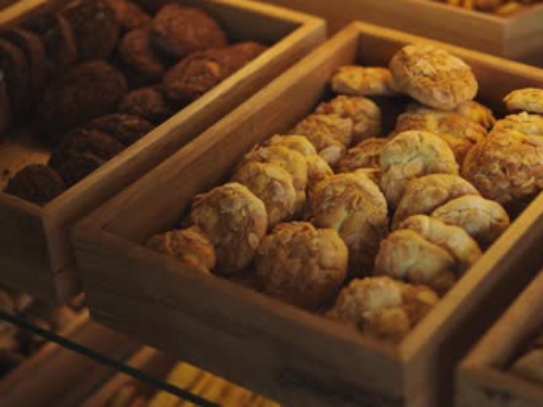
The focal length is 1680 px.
Query: How far back from the lens is the golden baked pastry at (x=382, y=307) (m)?
Result: Around 1.18 m.
Query: Say which is nearer to the lens: the dark brown cookie at (x=78, y=99) or point (x=218, y=232).
Result: Point (x=218, y=232).
Query: Estimate depth: point (x=115, y=251). In m, please.
Result: Around 1.23 m.
Query: what depth is point (x=241, y=250) at
In m, please.
Result: Around 1.28 m.
